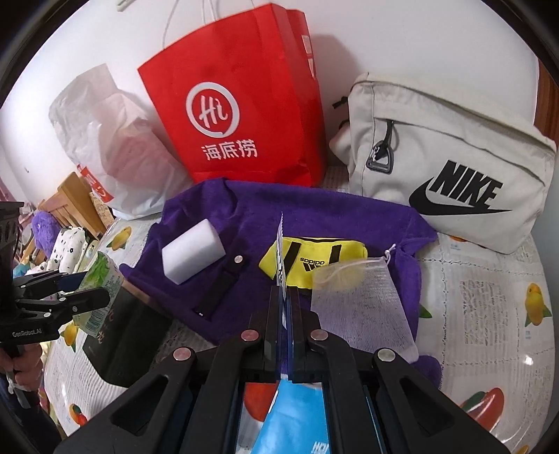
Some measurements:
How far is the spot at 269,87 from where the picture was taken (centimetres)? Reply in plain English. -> The camera is separated from the spot at 269,87 by 19.4 centimetres.
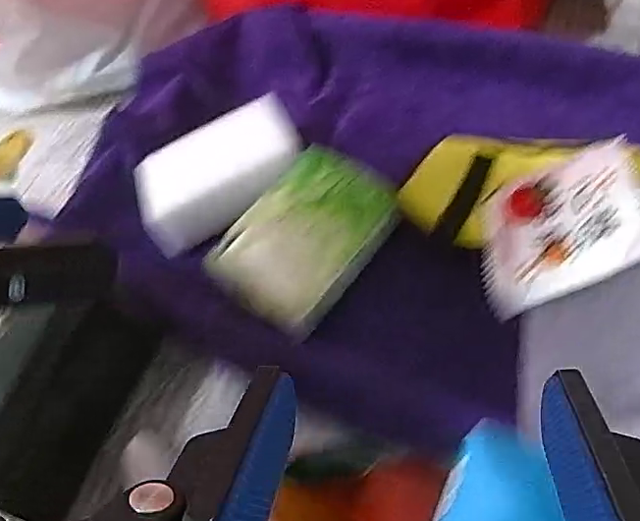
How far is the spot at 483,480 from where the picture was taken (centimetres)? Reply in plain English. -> The camera is separated from the spot at 483,480 by 15.5 centimetres.
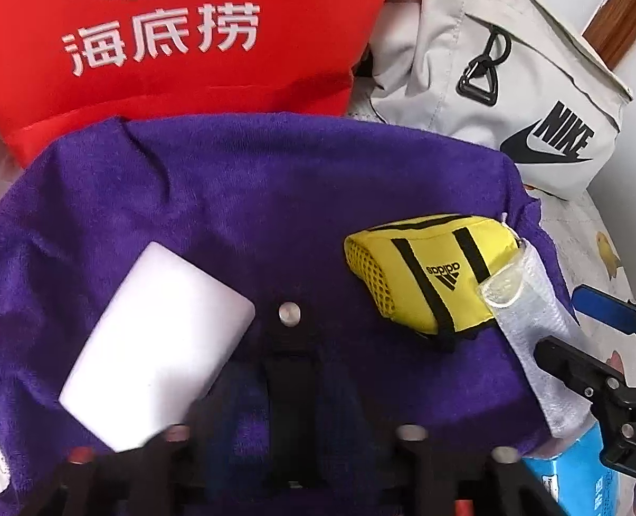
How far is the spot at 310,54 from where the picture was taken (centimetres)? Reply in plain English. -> The camera is separated from the spot at 310,54 by 15.0 centimetres.
